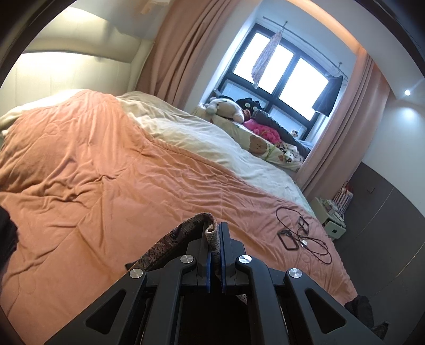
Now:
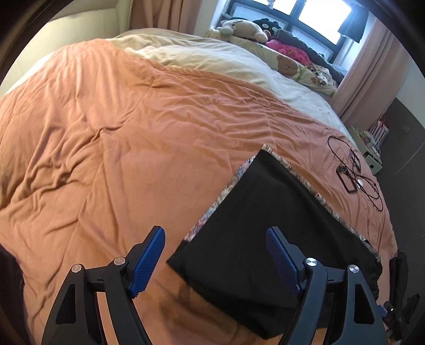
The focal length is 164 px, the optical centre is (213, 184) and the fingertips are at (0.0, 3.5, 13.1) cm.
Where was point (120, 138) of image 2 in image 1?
[114, 186]
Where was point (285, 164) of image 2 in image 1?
[218, 226]
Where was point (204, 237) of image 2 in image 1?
[157, 258]
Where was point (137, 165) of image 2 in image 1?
[122, 206]
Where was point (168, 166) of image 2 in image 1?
[142, 211]
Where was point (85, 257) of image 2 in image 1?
[76, 248]
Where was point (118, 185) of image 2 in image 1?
[109, 214]
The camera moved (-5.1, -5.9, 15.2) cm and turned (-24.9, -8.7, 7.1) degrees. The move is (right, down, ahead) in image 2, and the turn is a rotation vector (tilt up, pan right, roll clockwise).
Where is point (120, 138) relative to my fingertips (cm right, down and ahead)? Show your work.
Same point in image 1: (114, 186)
Lens distortion: too large to triangulate
Estimated depth ~ 27.0 cm
Right of the camera ~ -18.0 cm
Down from the camera ~ -8.8 cm
Offset = (right, down, depth) - fingertips = (-18.0, -8.8, 27.0) - (0.0, 3.5, 13.1) = (-18.0, -12.3, 13.9) cm
Between the fingers? no
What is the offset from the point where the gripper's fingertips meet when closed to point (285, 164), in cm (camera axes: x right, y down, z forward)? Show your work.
Same point in image 1: (218, 226)
Lens distortion: too large to triangulate
Estimated depth ~ 32.8 cm
Right of the camera ~ 15.5 cm
Down from the camera ~ -4.3 cm
Offset = (right, down, depth) - fingertips = (15.5, -4.3, 32.8) - (0.0, 3.5, 13.1) = (15.5, -7.8, 19.7) cm
Between the fingers? no
